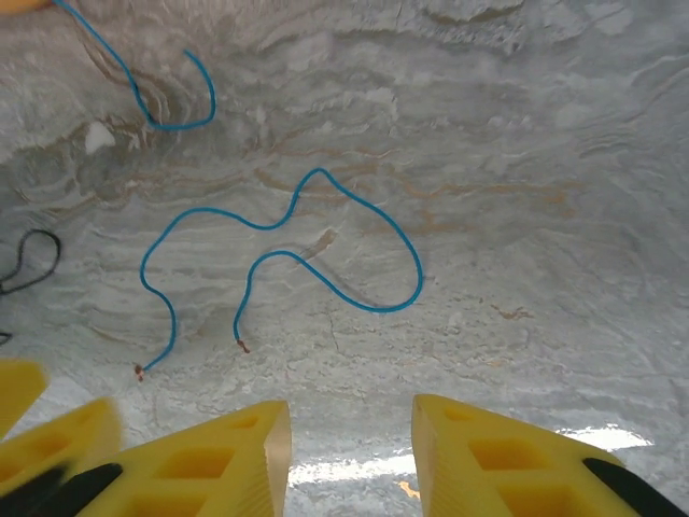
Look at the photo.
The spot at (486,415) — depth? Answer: 8.0 centimeters
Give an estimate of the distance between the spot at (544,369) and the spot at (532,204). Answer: 6.6 centimeters
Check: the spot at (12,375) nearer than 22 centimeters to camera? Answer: yes
